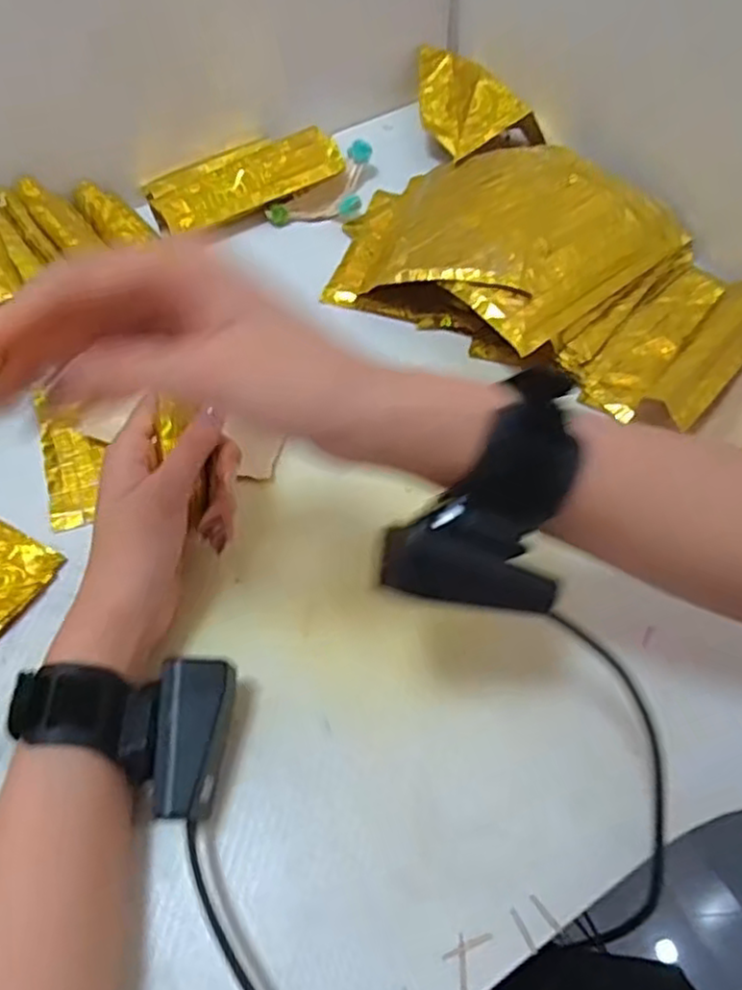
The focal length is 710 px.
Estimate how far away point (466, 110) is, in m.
0.56
